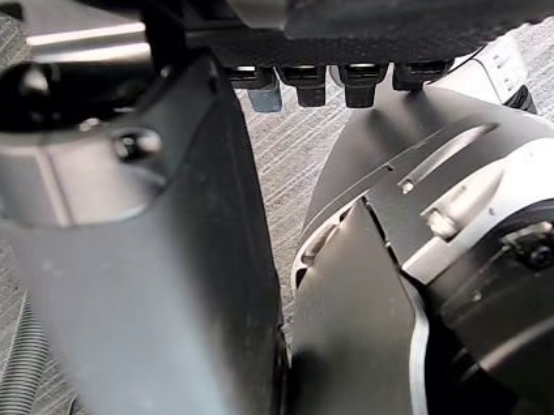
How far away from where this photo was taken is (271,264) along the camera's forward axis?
0.08 m

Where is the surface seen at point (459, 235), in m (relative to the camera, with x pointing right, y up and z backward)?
(0.038, -0.006, -0.079)

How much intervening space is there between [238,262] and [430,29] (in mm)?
48

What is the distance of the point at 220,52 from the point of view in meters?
0.08

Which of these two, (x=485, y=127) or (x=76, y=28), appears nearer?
(x=76, y=28)

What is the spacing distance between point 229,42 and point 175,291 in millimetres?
46

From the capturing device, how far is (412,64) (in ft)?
0.33

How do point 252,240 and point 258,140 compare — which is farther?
point 258,140

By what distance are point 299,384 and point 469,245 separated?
46 mm

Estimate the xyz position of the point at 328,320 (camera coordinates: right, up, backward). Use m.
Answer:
(0.012, -0.025, -0.090)

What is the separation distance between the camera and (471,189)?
84 millimetres

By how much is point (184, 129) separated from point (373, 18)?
3.1 centimetres

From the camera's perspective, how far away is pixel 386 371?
67 millimetres

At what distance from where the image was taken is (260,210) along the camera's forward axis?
73 millimetres

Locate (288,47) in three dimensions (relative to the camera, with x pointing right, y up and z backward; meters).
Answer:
(0.002, 0.033, -0.079)

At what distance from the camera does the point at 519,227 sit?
7.5cm

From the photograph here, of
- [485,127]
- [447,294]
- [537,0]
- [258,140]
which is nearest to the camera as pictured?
[537,0]

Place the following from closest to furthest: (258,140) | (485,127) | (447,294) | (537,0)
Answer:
(537,0)
(447,294)
(485,127)
(258,140)

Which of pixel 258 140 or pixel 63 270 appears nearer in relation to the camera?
pixel 63 270

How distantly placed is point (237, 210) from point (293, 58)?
0.04m

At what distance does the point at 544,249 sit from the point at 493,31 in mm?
38

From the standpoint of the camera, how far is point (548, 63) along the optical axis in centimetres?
52.3

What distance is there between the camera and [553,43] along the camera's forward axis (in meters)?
0.51
